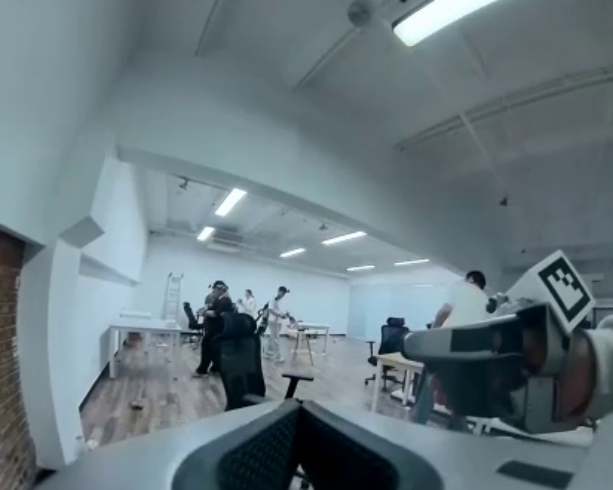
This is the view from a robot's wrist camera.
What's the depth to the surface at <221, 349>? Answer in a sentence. It's 1.25 m away.
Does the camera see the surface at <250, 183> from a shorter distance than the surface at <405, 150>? yes
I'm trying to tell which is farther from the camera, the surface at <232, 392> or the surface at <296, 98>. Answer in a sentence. The surface at <296, 98> is further away.
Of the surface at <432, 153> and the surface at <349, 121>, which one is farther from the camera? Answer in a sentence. The farther one is the surface at <432, 153>.
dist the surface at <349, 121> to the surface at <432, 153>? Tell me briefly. Best guess: 1.44 m.
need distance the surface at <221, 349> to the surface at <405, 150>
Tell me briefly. Estimated: 3.45 m.
